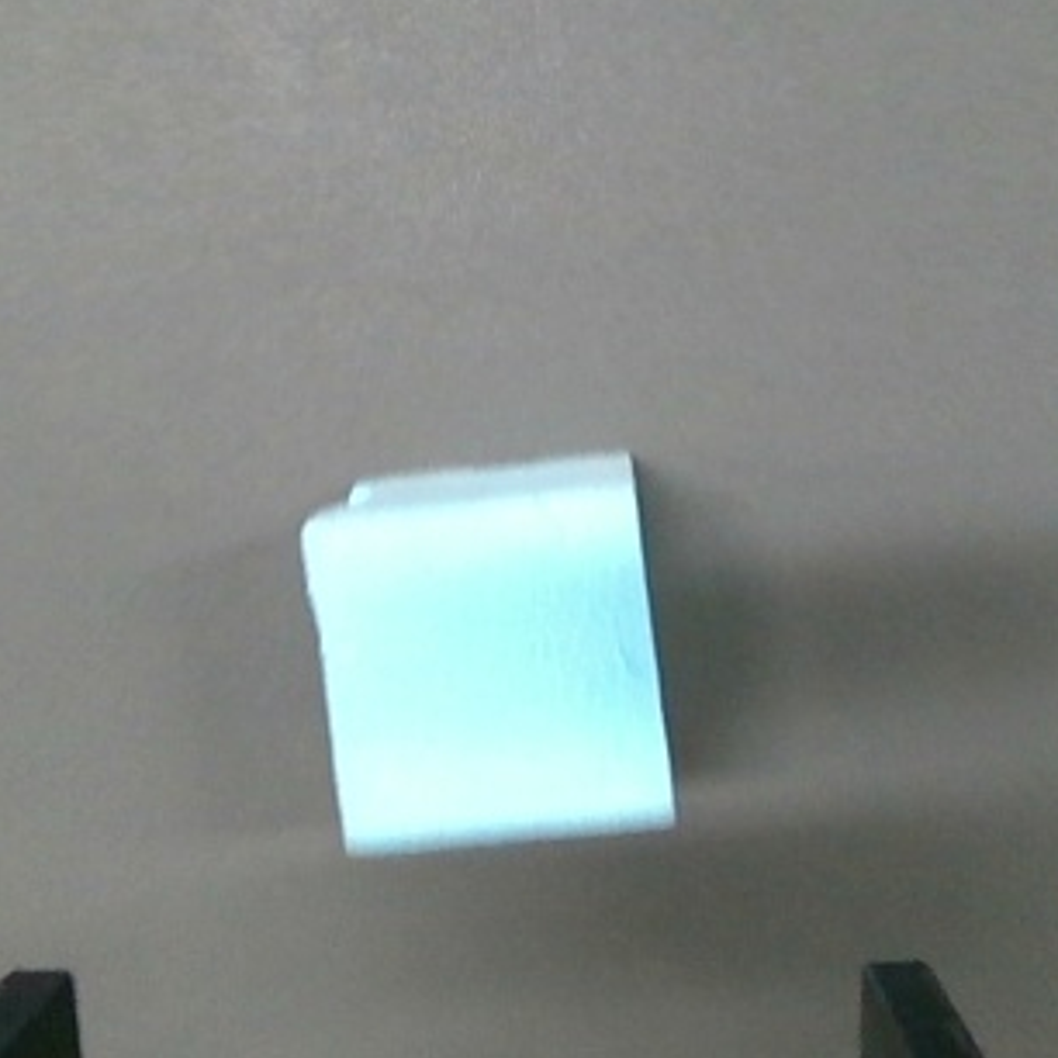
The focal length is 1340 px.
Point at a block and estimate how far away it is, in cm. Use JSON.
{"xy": [475, 592], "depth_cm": 22.0}
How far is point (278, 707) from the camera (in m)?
0.292
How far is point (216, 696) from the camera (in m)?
0.292
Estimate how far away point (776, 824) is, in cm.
29.2
